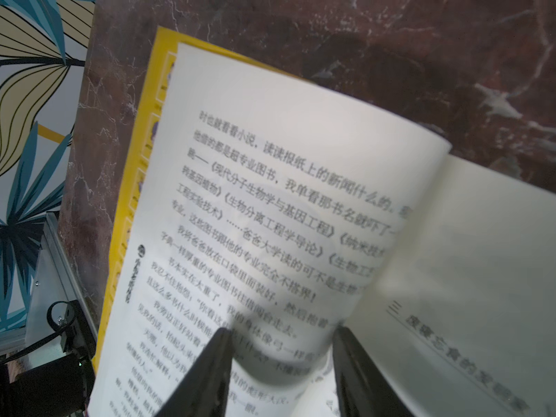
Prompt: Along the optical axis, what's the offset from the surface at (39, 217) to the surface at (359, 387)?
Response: -0.392 m

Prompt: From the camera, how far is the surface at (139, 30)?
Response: 0.257 m

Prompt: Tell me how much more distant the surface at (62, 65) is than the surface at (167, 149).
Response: 0.269 m

